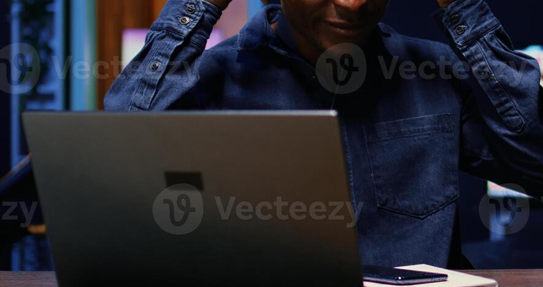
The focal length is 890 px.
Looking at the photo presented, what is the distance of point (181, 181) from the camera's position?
0.90 metres

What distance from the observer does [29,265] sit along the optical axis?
297 cm

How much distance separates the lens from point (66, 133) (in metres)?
0.93

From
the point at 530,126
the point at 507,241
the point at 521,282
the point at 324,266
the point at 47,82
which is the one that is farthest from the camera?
the point at 47,82

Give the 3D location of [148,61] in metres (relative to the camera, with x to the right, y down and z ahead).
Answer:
(-0.20, -0.14, 1.48)

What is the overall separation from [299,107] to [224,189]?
2.56 ft

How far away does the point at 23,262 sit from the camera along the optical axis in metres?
2.99

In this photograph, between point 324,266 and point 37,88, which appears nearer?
point 324,266

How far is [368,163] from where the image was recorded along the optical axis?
1570 mm

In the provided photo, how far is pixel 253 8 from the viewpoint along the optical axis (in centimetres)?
467

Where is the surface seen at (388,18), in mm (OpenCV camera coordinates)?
(571, -613, 4330)

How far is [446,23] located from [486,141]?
0.27m

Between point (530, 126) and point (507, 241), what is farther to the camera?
point (507, 241)

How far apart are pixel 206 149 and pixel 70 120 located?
15cm

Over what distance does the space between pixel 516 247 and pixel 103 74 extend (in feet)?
11.8

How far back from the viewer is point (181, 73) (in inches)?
58.7

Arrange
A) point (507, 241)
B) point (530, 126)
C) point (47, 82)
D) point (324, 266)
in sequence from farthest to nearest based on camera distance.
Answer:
point (47, 82) > point (507, 241) > point (530, 126) > point (324, 266)

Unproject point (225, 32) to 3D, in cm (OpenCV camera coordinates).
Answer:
(-26, -63, 513)

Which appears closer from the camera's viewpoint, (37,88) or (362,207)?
(362,207)

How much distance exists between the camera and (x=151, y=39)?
149cm

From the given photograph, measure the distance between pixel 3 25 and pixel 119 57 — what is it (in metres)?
1.50

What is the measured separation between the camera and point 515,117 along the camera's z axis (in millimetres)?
1468

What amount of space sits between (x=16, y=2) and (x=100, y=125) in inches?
144
